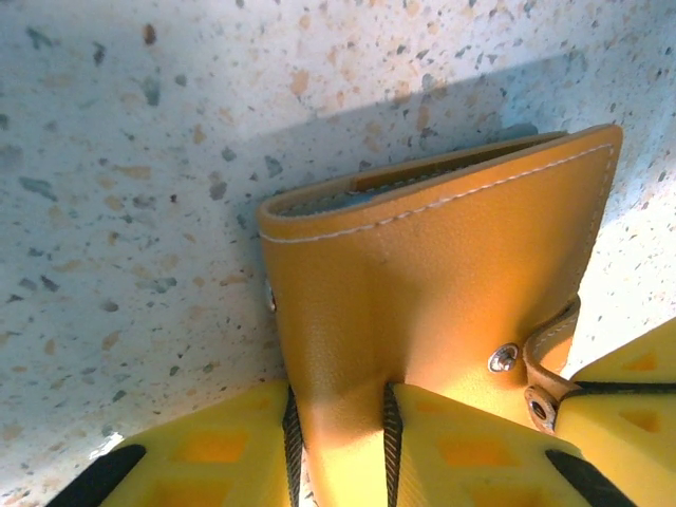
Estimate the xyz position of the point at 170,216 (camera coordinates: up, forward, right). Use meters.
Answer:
(0.006, 0.064, -0.026)

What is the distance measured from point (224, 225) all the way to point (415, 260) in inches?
1.32

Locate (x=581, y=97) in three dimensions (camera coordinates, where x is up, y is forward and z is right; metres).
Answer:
(0.037, 0.098, 0.058)

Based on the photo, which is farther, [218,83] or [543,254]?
[543,254]

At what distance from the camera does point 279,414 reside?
0.240 feet

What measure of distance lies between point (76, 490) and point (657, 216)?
181 mm

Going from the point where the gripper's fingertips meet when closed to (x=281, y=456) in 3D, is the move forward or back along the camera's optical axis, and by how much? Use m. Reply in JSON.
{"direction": "back", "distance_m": 0.028}

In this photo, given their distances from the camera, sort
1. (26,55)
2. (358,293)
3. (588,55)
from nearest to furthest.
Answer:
(26,55), (358,293), (588,55)

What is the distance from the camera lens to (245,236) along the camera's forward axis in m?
0.072

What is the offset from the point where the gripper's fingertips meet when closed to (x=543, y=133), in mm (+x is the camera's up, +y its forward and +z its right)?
(62, 1, 46)

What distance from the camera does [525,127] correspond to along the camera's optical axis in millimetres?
93

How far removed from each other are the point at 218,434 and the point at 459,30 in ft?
0.271

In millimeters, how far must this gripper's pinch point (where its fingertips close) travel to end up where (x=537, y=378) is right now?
45

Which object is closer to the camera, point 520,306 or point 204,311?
point 204,311

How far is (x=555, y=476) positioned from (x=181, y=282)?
63mm

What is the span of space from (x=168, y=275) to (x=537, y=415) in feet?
0.290

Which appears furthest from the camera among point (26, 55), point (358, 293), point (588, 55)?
point (588, 55)

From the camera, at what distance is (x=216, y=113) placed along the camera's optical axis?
61mm

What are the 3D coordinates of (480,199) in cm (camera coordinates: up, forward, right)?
(1.0, 7.3, 2.5)

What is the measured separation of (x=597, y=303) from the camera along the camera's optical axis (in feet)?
0.505

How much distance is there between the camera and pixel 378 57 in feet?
0.226

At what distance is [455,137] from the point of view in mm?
85

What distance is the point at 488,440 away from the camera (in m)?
0.066

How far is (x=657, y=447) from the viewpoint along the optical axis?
6.8 cm

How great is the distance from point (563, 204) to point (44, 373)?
10.1 cm

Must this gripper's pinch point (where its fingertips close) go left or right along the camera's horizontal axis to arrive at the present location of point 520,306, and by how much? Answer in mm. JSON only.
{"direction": "right", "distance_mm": 41}

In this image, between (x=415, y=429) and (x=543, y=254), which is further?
(x=543, y=254)
